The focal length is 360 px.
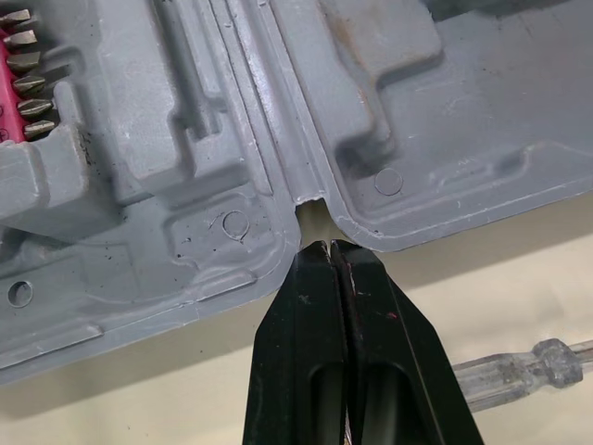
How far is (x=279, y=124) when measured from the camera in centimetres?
9.6

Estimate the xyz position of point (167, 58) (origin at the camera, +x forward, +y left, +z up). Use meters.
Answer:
(0.103, 0.038, 0.047)

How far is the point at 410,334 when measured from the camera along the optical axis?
6.3cm

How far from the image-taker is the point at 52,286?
0.112 meters

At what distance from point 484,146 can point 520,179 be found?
16mm

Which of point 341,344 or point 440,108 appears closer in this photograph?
point 341,344

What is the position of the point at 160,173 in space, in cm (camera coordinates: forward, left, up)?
(9.9, 3.8, 1.3)

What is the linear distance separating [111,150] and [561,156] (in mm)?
128

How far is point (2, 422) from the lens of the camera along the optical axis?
0.108 metres

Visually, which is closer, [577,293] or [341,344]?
[341,344]

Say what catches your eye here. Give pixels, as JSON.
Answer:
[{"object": "clear-handled screwdriver", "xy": [518, 366]}]

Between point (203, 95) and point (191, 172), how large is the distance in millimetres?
23

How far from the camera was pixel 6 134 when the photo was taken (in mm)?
107

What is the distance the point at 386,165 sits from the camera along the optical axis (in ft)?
0.354

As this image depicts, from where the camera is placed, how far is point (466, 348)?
102 mm

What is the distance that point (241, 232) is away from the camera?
0.108m
